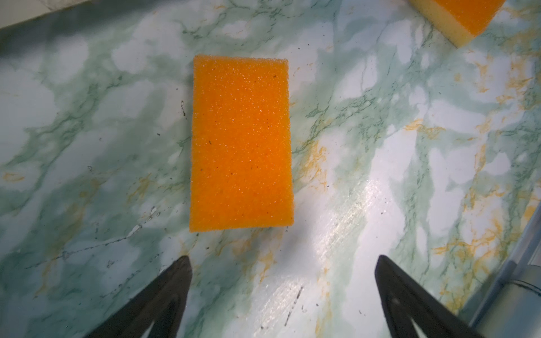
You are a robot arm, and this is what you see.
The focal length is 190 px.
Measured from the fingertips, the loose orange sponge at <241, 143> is 77 millimetres away.
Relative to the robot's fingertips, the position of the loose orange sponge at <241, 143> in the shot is higher.
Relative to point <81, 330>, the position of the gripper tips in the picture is higher.
